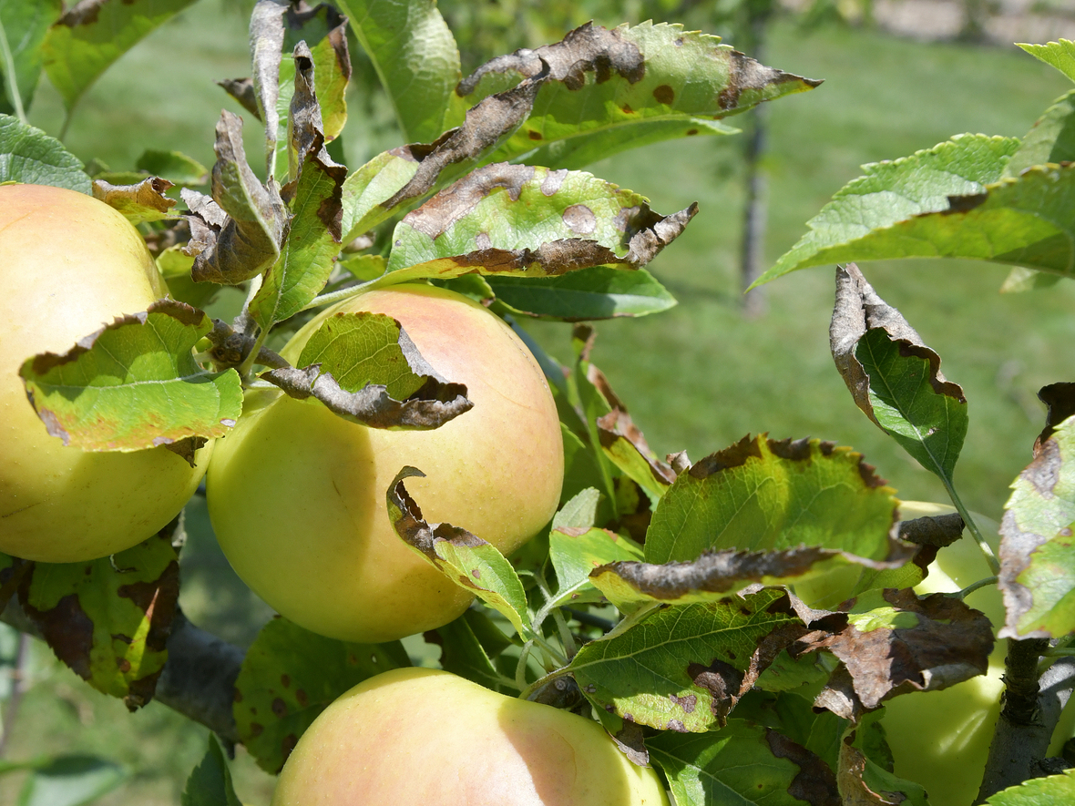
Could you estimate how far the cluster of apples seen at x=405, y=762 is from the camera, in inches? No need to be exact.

About 14 inches.

